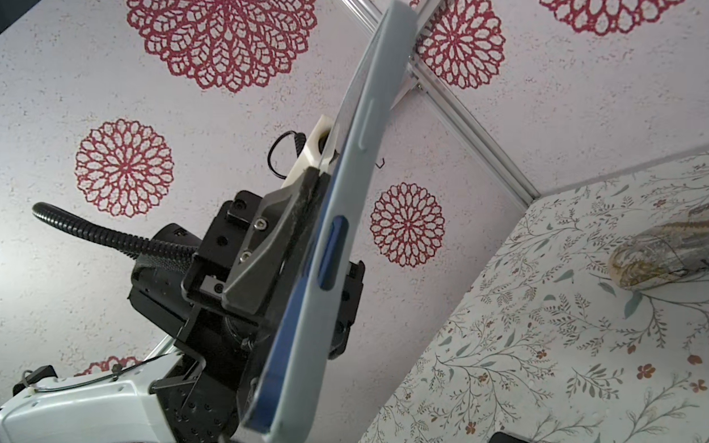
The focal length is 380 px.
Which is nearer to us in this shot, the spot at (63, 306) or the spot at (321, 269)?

the spot at (321, 269)

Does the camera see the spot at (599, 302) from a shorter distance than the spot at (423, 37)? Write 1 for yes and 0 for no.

1

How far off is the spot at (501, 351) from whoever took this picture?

54.8 cm

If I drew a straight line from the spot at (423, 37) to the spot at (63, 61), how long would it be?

68.3 cm

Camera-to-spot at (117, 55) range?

71.5 cm

